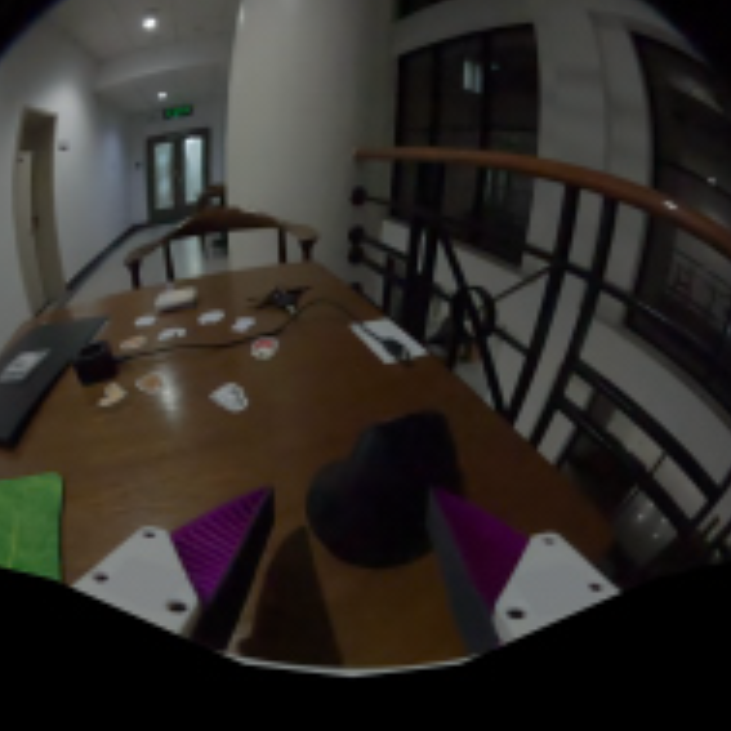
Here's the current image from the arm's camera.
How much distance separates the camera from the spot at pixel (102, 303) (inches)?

19.3 inches

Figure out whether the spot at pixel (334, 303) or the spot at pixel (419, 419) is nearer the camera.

the spot at pixel (419, 419)

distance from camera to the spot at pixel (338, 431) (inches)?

11.2 inches

